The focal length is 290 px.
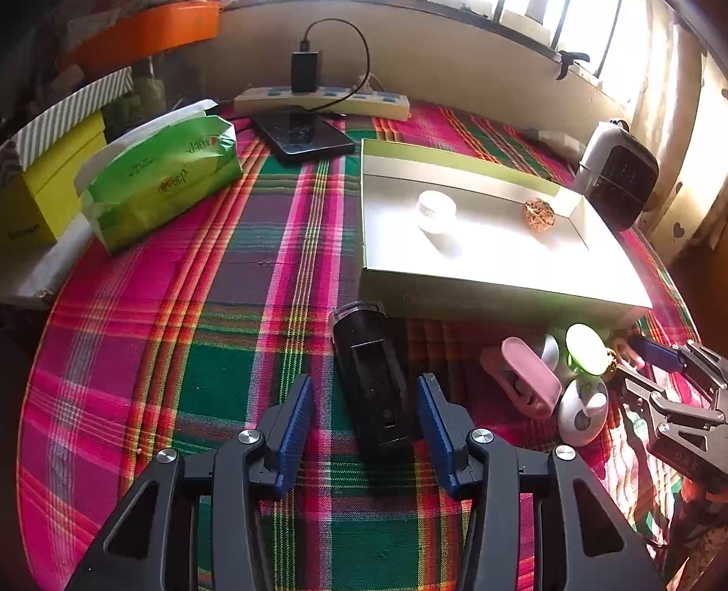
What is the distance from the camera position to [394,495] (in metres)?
0.099

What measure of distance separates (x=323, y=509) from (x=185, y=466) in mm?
61

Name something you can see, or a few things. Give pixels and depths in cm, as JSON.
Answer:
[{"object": "open cardboard box", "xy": [481, 299], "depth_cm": 13.7}, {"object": "plaid tablecloth", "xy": [178, 341], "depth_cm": 12.8}]

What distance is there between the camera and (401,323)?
0.150 metres

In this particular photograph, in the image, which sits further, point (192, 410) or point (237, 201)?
point (237, 201)

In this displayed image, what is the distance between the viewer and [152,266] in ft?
0.505

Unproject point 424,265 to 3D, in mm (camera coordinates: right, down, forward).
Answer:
(38, -19, 176)

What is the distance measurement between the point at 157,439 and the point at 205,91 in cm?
56.6

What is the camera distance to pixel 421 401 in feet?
0.338

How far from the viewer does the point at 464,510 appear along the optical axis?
0.313ft

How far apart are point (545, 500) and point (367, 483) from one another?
7.3cm

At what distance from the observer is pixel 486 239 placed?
202mm

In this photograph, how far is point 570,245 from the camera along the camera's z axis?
0.223m

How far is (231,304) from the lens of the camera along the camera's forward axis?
0.146 metres

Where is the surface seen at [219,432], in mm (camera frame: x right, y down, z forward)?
(-65, 61, 106)

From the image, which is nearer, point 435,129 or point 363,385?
point 363,385

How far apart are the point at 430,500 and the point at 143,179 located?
26.6cm

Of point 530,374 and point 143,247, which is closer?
point 530,374
